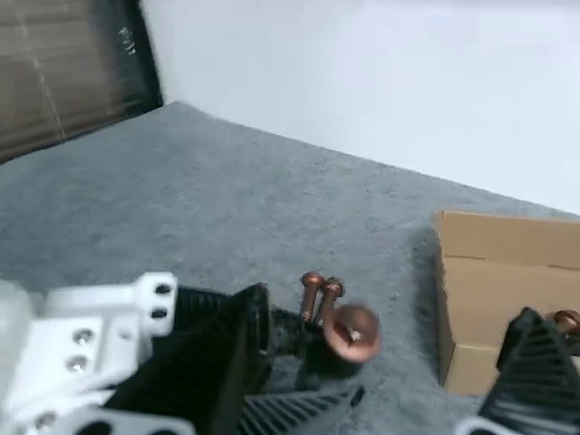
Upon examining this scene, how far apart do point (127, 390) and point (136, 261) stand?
33.7 centimetres

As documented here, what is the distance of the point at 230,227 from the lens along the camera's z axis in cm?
43.2

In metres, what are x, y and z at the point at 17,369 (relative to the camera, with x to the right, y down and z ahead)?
(-0.076, 0.041, 0.109)

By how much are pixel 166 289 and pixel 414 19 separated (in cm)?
41.5

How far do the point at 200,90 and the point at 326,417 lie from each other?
0.649 metres

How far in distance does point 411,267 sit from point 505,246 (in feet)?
0.275

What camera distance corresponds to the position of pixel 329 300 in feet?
1.095

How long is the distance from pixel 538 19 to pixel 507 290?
251 millimetres

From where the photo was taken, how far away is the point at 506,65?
0.414 meters

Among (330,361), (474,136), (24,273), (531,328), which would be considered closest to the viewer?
(531,328)

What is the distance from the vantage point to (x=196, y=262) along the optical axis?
388 mm

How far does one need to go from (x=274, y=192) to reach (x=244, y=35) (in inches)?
9.81

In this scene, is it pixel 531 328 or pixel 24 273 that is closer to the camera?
pixel 531 328

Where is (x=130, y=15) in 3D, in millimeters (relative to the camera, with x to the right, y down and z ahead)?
(-264, -314, 638)

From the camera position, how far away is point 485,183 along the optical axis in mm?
489

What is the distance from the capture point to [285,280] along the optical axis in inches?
14.37

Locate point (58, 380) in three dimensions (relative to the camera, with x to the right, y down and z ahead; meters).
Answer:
(-0.064, 0.043, 0.108)

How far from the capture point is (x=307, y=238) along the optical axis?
1.354 ft

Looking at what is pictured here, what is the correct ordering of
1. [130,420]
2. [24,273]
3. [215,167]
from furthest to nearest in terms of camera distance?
[215,167] > [24,273] > [130,420]

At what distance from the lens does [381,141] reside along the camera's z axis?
1.784 feet

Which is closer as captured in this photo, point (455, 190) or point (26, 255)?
point (26, 255)

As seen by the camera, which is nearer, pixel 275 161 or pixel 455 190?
pixel 455 190

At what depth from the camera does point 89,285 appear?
36.6cm
